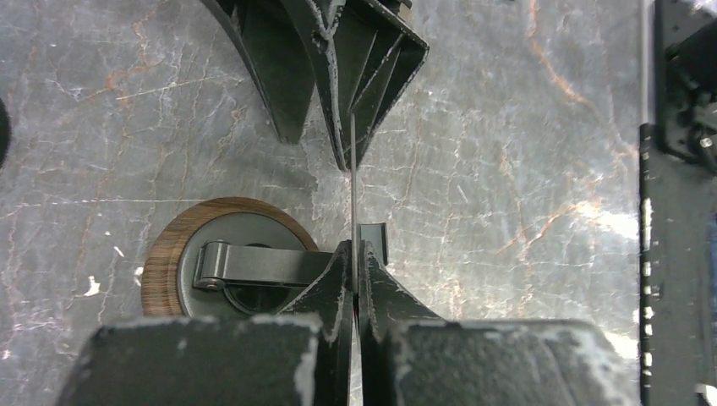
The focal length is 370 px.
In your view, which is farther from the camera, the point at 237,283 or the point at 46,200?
the point at 46,200

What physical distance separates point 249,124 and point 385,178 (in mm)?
101

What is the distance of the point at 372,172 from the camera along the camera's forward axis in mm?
259

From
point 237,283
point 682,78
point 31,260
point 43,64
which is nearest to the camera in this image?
point 237,283

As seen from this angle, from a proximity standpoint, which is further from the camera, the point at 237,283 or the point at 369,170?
the point at 369,170

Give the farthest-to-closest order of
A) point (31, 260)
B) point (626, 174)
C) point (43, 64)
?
1. point (626, 174)
2. point (43, 64)
3. point (31, 260)

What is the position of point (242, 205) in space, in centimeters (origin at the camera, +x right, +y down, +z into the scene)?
(-6.2, 0.1, 18.7)

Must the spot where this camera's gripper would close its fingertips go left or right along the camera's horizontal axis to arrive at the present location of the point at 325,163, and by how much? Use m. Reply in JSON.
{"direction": "left", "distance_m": 0.025}

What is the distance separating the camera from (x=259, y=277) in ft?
0.51

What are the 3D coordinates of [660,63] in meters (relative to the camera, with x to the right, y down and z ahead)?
(0.289, -0.137, 0.353)

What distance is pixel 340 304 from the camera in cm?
8.5

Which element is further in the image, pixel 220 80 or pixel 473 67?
pixel 473 67

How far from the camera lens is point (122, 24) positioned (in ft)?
0.84

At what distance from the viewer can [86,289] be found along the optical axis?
7.90 inches

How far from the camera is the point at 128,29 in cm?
25.6

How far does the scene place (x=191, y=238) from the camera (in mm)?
162

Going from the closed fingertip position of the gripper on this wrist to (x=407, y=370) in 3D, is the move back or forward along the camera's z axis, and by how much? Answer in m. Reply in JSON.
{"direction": "back", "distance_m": 0.117}

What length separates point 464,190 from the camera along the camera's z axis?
0.27 meters

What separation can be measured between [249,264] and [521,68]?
0.29m

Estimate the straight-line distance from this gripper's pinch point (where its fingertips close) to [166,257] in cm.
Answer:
8.2

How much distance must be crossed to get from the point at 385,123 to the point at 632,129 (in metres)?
0.23

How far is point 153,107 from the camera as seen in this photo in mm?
241

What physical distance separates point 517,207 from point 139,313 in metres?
0.26

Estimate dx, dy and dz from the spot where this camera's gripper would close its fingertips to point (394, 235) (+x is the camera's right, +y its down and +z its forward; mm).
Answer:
(22, 3, 97)

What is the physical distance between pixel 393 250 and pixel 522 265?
9.6 cm

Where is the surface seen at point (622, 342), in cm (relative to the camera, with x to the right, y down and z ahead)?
(18.3, 9.8, 25.6)

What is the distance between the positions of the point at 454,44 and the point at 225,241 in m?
0.26
